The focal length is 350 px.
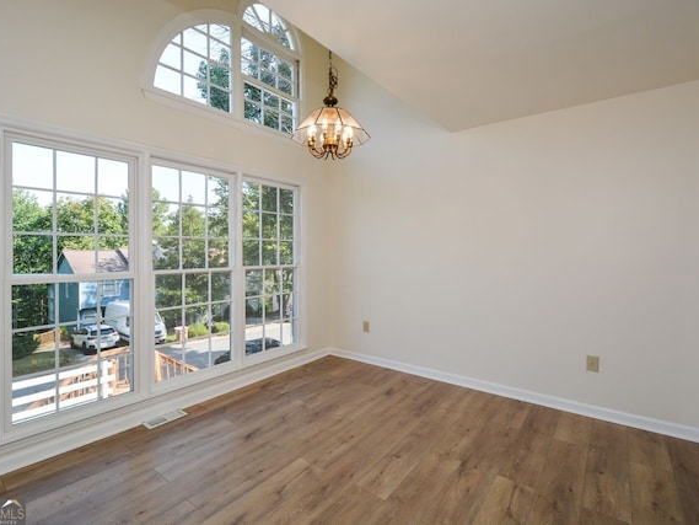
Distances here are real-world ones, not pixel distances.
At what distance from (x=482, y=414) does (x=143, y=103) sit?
3550 millimetres

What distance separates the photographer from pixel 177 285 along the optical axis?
2.85 meters

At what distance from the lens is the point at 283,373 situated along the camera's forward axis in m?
3.66

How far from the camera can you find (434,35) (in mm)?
1899

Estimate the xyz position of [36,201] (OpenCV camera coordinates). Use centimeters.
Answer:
(-197, -39, 213)

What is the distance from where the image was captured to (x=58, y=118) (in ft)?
7.02

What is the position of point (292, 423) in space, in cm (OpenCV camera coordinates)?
(-43, 122, 262)

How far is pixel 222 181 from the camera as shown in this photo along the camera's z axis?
124 inches

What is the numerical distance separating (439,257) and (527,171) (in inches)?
43.0

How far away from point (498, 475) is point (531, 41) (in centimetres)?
248

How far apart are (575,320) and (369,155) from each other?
259 cm

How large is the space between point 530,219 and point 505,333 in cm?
104

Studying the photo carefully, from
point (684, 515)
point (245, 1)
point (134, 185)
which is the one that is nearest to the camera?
point (684, 515)

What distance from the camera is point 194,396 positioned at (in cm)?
291

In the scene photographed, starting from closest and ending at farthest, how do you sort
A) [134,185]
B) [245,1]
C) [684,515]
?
[684,515]
[134,185]
[245,1]

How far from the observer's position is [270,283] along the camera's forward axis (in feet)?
12.1

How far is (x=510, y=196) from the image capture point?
313 cm

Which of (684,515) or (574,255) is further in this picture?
(574,255)

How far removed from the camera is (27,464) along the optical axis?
2044mm

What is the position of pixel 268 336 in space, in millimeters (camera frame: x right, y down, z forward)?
(-860, 781, 3641)

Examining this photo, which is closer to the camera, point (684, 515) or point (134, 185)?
point (684, 515)

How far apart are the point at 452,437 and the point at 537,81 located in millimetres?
2544
